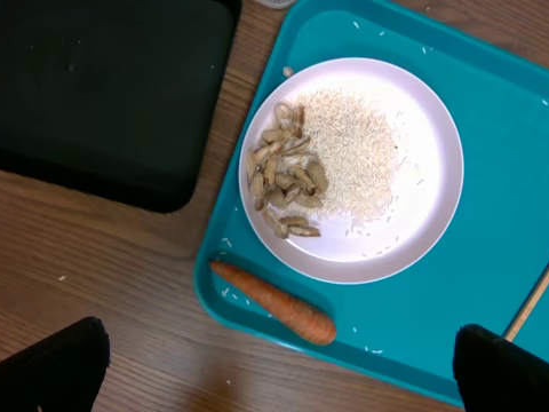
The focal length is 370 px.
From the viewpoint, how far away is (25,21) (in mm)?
308

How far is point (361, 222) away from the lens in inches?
12.90

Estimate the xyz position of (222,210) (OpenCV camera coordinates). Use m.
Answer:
(-0.044, 0.003, 0.320)

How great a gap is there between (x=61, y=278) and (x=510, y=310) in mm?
418

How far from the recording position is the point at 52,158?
1.059 ft

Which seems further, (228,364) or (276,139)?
(228,364)

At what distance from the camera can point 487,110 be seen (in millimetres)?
319

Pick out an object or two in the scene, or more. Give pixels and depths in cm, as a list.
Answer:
- black tray (65, 92): 31.5 cm
- plate (419, 218): 32.6 cm

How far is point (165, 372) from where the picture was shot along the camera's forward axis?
35.1 centimetres

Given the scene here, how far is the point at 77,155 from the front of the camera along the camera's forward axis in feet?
1.058

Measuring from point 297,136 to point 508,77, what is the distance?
0.625 ft

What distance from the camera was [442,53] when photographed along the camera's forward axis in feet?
1.025

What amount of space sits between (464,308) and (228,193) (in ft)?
0.801

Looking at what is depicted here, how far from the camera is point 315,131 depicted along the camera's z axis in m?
0.311

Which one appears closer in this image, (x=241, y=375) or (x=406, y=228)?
(x=406, y=228)

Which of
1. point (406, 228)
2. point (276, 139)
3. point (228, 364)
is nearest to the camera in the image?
point (276, 139)

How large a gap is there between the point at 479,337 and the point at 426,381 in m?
0.310

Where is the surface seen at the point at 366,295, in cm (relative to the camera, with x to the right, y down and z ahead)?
(8.5, 8.3, 34.0)
